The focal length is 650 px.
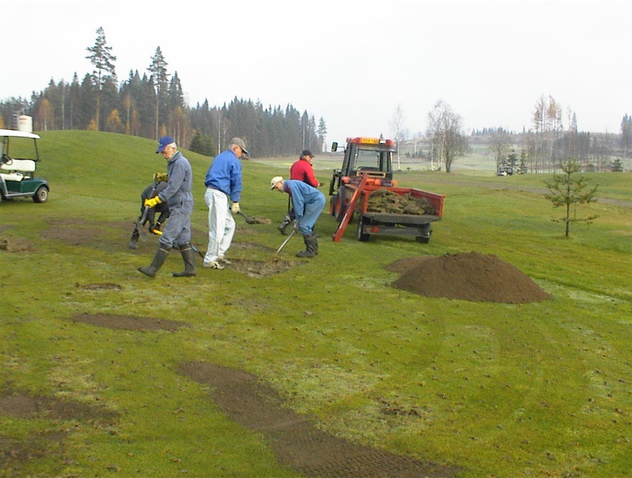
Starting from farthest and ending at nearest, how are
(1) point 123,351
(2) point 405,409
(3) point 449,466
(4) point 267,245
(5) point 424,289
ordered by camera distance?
(4) point 267,245 > (5) point 424,289 > (1) point 123,351 > (2) point 405,409 > (3) point 449,466

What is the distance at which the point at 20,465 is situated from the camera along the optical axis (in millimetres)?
4082

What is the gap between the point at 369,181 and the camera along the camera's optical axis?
17.1 meters

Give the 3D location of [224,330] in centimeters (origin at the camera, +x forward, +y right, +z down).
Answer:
(761, -106, 107)

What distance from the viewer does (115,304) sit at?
27.6ft

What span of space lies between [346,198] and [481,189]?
26.4 m

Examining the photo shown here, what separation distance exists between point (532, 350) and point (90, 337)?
492 centimetres

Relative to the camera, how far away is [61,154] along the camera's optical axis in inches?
1463

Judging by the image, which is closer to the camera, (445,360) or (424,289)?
(445,360)

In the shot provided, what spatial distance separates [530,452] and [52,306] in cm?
589

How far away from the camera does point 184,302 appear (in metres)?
8.77

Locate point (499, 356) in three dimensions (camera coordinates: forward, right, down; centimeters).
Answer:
(720, 202, 130)

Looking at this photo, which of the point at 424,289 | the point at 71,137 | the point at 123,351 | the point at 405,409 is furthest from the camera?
the point at 71,137

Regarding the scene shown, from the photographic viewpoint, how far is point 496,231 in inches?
827

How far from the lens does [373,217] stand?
609 inches

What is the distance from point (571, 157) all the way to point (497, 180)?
38976 mm

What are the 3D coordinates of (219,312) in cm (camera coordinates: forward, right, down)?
(838, -124, 95)

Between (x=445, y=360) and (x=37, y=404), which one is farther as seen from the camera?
(x=445, y=360)

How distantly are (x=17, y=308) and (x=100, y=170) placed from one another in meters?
28.1

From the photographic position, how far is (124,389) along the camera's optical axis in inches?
219

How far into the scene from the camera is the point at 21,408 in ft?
16.4

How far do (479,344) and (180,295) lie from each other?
411cm

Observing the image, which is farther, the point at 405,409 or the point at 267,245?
the point at 267,245
